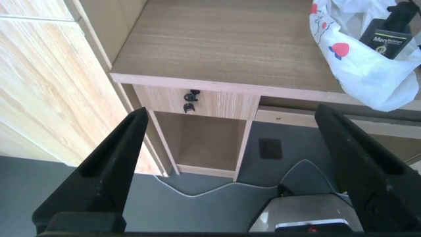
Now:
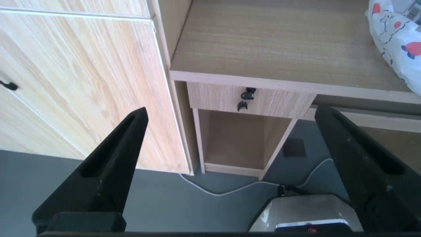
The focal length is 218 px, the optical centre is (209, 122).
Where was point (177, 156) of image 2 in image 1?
[144, 157]
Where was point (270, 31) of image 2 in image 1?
[218, 33]
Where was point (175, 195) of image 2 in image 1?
[149, 196]
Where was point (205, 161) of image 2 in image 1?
[177, 163]
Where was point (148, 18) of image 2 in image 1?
[73, 20]
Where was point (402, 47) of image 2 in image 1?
[330, 47]
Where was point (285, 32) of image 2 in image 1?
[233, 34]
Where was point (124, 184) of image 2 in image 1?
on the gripper
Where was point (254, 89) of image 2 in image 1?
[199, 91]
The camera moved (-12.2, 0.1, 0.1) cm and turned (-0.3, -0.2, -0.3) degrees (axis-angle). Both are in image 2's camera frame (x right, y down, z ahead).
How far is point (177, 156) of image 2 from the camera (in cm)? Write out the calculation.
Match in image 1: (144, 157)
Lens distortion: small
Corrected for the turn = (144, 157) rotated by (0.3, 0.2, 0.3) degrees = (145, 155)
Parallax in x = 145 - 177 = -32 px
Pixels from centre = 145 - 209 = -64 px
Depth = (focal length * move right - pixels from centre * move ahead) / parallax = (218 * (-12.2) - (-64) * 0.1) / (-32) = (-2659.6 - (-6.4)) / (-32) = -2653.2 / (-32) = 82.9 cm
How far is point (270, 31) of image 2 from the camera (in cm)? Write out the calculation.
Match in image 1: (218, 33)
Lens distortion: small
Corrected for the turn = (218, 33) rotated by (0.3, 0.2, 0.3) degrees = (219, 32)
Parallax in x = 219 - 270 = -51 px
Pixels from centre = 219 - 209 = 10 px
Depth = (focal length * move right - pixels from centre * move ahead) / parallax = (218 * (-12.2) - 10 * 0.1) / (-51) = (-2659.6 - 1) / (-51) = -2660.6 / (-51) = 52.2 cm
